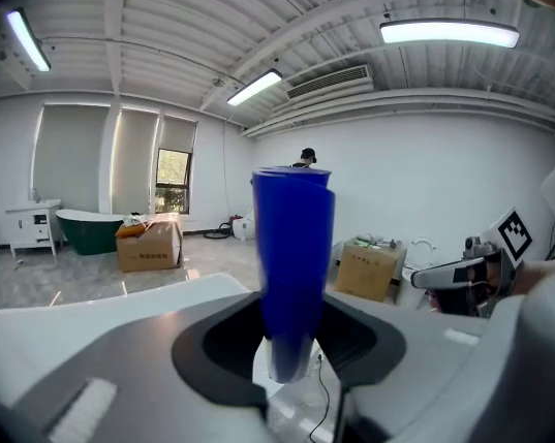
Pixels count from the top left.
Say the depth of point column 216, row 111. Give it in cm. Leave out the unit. 289.7
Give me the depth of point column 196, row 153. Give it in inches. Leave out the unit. 125.6
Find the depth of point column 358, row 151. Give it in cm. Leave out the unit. 219.6
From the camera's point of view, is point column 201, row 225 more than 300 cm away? yes
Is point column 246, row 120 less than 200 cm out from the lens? no
